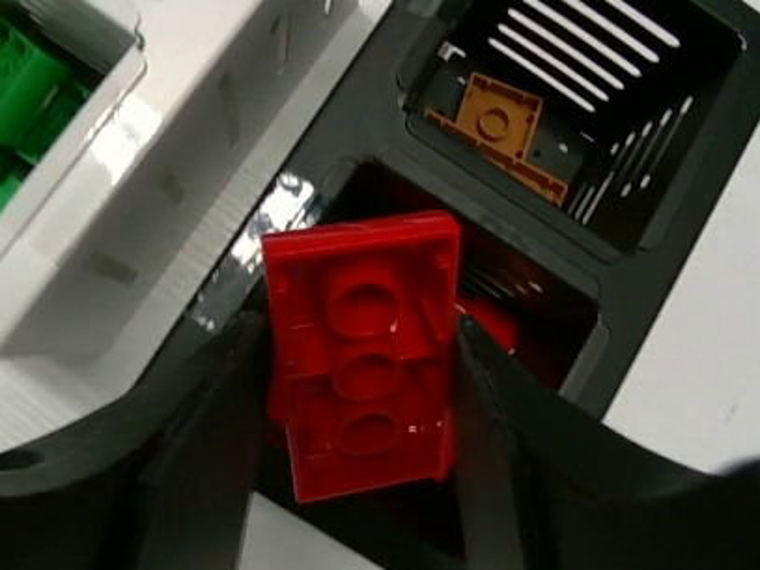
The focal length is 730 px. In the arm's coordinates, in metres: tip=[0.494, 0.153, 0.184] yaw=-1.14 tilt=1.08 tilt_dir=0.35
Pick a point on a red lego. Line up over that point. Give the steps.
Red lego: pixel (361, 294)
Spot straight below the gripper: (358, 331)
Gap right in the picture ≈ -0.001 m
Gap up in the picture ≈ 0.006 m
Picture right, in the arm's axes = (cos(yaw), sin(yaw)) = (cos(-1.14), sin(-1.14)) = (0.418, -0.909)
Picture up, in the arm's axes = (-sin(yaw), cos(yaw)) = (0.909, 0.418)
Move = gap right × picture right + gap up × picture up = -0.001 × (0.418, -0.909) + 0.006 × (0.909, 0.418) = (0.005, 0.003) m
New position = tip + move = (0.494, 0.153) + (0.005, 0.003) = (0.499, 0.156) m
Distance to move = √(0.005² + 0.003²) = 0.006 m
Lined up already (within 0.02 m)? 0.006 < 0.02, so yes
